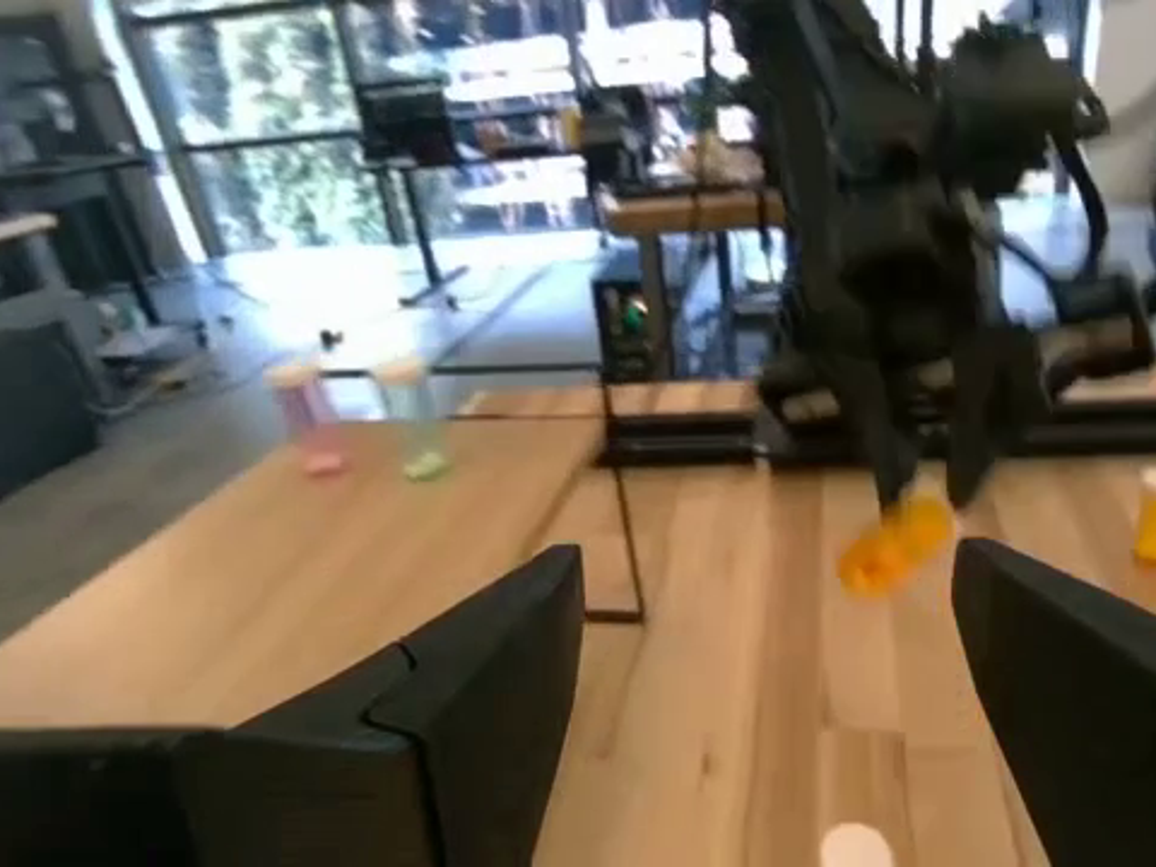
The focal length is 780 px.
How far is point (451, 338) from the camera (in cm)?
364.7
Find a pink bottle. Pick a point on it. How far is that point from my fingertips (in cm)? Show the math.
Where the fingertips would meet: pixel (766, 577), depth ≈ 11.0 cm
Pink bottle: pixel (292, 381), depth ≈ 43.8 cm
Forward = object depth - fingertip depth = 43.8 - 11.0 = 32.8 cm
Right of the fingertips ≈ -23.7 cm
Down from the fingertips ≈ -5.2 cm
Straight-line distance = √(forward² + right² + down²) = √(32.8² + (-23.7)² + (-5.2)²) = 40.8 cm
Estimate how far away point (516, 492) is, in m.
0.39
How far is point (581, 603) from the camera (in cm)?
10.3
